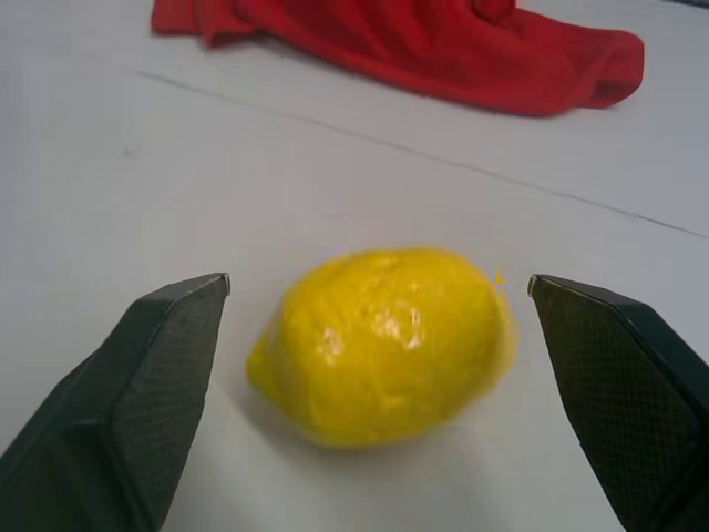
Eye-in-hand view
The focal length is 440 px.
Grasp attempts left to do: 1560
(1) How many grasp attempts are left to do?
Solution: 1560 grasp attempts
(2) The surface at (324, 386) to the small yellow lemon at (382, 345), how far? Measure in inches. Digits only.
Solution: 0.7
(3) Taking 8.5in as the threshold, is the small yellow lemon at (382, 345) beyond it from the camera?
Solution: nope
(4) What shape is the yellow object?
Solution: It is a rounded oval that narrows to a blunt tip at one end.
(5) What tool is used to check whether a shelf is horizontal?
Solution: A spirit level
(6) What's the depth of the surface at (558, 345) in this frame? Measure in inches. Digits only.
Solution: 3.5
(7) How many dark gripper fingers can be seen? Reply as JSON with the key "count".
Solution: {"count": 2}
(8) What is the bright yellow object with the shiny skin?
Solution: It looks like a lemon.
